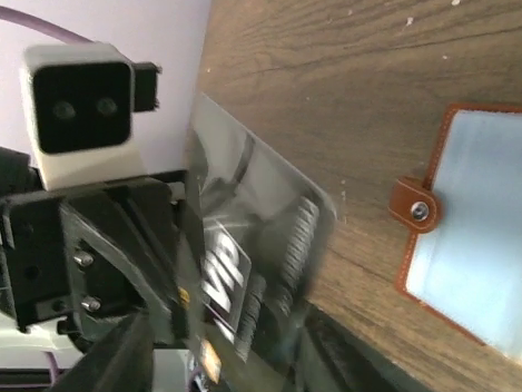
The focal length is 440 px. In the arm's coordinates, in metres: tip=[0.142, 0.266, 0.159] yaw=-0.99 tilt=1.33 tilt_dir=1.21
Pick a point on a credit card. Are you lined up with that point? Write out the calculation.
Credit card: pixel (248, 251)
Going straight down, the gripper lands at: (268, 342)
Error right in the image ≈ 0.005 m (measured in the arm's xy plane; from this camera angle, the point appears left of the landing spot)
Error up in the image ≈ 0.020 m
Image right, in the arm's axes = (cos(yaw), sin(yaw)) = (cos(-0.99), sin(-0.99)) = (0.549, -0.836)
Image up, in the arm's axes = (-sin(yaw), cos(yaw)) = (0.836, 0.549)
Move = error right × image right + error up × image up = 0.005 × (0.549, -0.836) + 0.020 × (0.836, 0.549) = (0.019, 0.007) m
Goal = tip + move = (0.142, 0.266) + (0.019, 0.007) = (0.161, 0.273) m
Length of the move = √(0.019² + 0.007²) = 0.02025 m
Lined up (within 0.02 m)? 0.02025 ≥ 0.02, so no
